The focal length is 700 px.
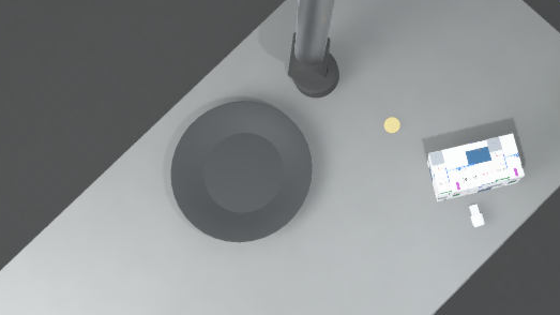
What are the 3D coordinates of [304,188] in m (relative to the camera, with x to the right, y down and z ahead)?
(0.038, 0.048, 1.094)

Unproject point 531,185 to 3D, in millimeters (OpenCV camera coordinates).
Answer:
(389, 44, 1053)

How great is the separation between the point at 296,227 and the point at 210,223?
5.28 inches

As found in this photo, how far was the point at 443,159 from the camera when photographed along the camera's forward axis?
3.309 feet

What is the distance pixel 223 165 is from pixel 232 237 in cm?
12.0

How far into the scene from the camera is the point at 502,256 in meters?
1.841

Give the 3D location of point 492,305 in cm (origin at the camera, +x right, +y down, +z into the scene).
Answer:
(56.5, 39.7, 182.2)

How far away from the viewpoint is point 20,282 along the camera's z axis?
116.5 cm

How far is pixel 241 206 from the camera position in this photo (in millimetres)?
1122

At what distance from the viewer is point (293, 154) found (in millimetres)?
1115

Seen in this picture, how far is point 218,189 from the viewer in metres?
1.134

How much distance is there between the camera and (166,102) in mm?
2090

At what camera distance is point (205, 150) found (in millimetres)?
1147

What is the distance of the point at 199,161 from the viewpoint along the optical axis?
1.145m
